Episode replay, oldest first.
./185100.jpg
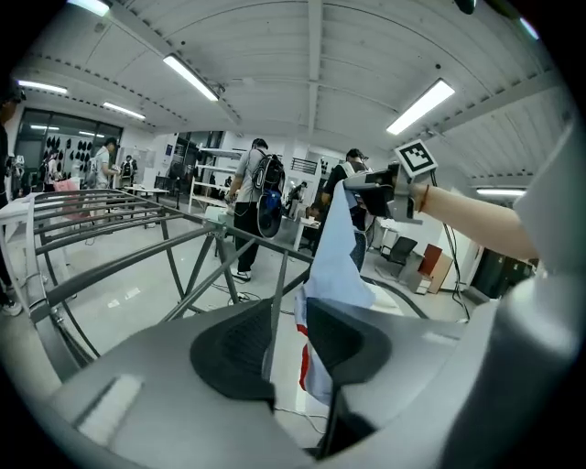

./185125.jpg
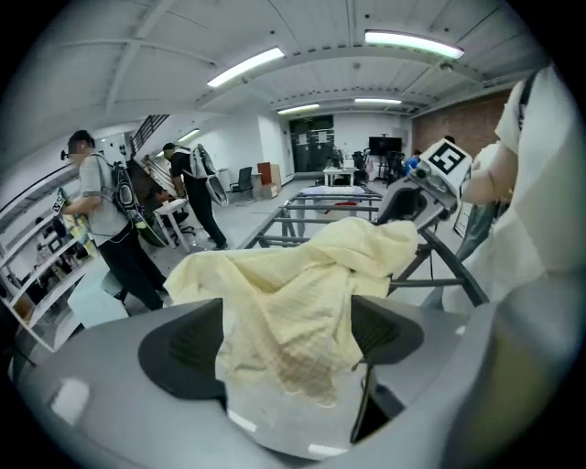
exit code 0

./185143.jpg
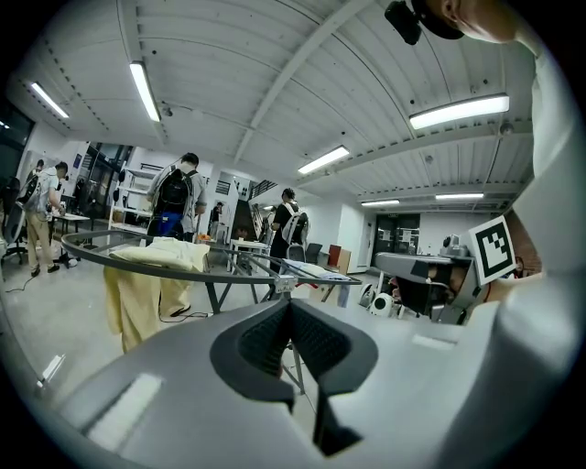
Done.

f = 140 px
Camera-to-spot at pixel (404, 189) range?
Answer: 3.23 m
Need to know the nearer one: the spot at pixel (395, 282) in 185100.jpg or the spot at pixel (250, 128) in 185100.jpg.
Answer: The spot at pixel (395, 282) in 185100.jpg
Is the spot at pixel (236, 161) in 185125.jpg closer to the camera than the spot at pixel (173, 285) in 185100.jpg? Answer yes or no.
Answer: No
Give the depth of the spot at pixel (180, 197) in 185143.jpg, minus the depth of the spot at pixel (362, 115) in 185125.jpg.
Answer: -3.01 m
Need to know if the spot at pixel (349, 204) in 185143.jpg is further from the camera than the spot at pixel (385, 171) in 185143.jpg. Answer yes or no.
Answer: Yes
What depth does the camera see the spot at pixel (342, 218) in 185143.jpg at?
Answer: 4.34 m
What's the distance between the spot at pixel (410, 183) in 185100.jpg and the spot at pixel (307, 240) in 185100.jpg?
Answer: 3.18 m
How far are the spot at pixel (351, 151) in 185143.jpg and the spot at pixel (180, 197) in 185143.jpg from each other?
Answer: 2.92 m
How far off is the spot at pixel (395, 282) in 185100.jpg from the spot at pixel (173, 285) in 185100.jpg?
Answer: 3.77 m
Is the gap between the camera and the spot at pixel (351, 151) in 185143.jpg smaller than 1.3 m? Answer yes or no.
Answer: No
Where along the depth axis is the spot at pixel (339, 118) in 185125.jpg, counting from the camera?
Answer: 4.39 m
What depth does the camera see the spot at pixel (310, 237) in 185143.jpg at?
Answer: 5.33 m
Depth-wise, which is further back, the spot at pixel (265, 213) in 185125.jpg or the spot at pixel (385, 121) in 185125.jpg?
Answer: The spot at pixel (385, 121) in 185125.jpg
